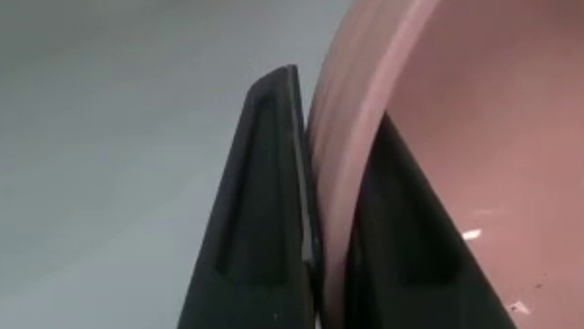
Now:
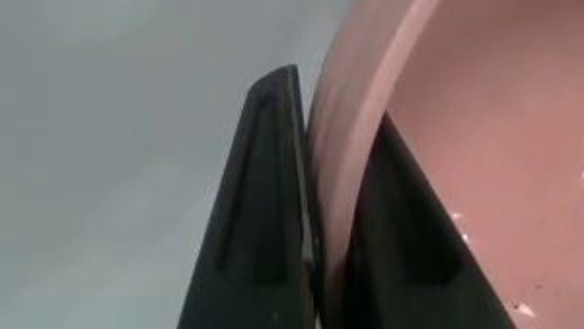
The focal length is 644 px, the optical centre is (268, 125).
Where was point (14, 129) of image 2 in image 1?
[212, 145]
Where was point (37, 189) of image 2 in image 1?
[211, 181]
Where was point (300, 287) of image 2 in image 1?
on the gripper
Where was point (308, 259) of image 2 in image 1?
on the gripper
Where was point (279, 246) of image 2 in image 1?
on the gripper
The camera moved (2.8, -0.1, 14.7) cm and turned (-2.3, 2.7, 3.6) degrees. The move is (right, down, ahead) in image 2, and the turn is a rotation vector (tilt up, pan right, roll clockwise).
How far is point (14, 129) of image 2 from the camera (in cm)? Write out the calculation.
Match in image 1: (212, 145)
Lens distortion: small
Corrected for the turn = (212, 145) rotated by (2.3, -2.7, -3.6) degrees = (182, 124)
Parallax in x = 182 - 14 = 168 px
Pixels from centre = 182 - 268 = -86 px
Depth = (focal length * move right - pixels from centre * move ahead) / parallax = (644 * 2.8 - (-86) * 14.7) / 168 = (1803.2 - (-1264.2)) / 168 = 3067.4 / 168 = 18.3 cm
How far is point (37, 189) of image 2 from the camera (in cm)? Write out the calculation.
Match in image 1: (211, 181)
Lens distortion: small
Corrected for the turn = (211, 181) rotated by (2.3, -2.7, -3.6) degrees = (183, 160)
Parallax in x = 183 - 37 = 146 px
Pixels from centre = 183 - 268 = -85 px
Depth = (focal length * move right - pixels from centre * move ahead) / parallax = (644 * 2.8 - (-85) * 14.7) / 146 = (1803.2 - (-1249.5)) / 146 = 3052.7 / 146 = 20.9 cm
